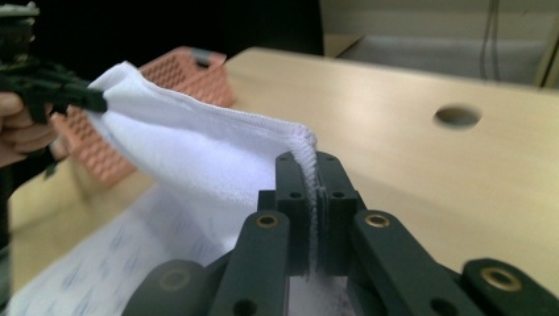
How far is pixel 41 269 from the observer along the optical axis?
0.356 metres

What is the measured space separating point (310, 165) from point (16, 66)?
368 millimetres

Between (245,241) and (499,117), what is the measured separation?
38.8 cm

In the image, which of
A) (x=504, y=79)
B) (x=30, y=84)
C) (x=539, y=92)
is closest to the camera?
(x=30, y=84)

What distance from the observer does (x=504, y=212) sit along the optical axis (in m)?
0.251

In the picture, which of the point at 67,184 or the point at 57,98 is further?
the point at 67,184

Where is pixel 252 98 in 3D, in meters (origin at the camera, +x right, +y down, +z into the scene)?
(-0.050, -0.113, 0.543)

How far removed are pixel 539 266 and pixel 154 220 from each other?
0.383m

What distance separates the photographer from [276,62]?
2.088 feet

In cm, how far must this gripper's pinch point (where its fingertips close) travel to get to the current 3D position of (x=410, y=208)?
20.9

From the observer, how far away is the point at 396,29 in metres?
1.443

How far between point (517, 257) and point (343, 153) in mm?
194

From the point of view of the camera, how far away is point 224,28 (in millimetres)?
1146

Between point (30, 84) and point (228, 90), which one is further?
point (228, 90)

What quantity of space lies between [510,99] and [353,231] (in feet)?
1.314

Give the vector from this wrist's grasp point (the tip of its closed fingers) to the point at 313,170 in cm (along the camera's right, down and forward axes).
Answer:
(0.3, -0.2, -1.6)

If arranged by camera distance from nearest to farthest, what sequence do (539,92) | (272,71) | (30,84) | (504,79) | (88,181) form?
(30,84) → (539,92) → (88,181) → (272,71) → (504,79)

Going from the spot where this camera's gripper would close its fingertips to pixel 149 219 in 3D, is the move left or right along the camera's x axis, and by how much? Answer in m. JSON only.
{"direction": "left", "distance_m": 0.176}

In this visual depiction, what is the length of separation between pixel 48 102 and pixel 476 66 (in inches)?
71.39

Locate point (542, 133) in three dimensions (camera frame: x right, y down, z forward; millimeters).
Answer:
(279, -25, 302)

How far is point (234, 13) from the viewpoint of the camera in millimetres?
1142

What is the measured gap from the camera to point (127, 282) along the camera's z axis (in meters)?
0.303

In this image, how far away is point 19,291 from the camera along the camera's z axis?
33.1 cm

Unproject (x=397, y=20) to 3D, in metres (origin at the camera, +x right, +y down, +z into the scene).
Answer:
(0.587, -0.681, 1.411)

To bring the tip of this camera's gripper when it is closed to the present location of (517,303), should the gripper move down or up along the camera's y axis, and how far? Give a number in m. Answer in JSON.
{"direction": "down", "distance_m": 0.017}

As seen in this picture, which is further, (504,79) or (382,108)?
(504,79)

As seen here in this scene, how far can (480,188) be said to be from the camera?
274 mm
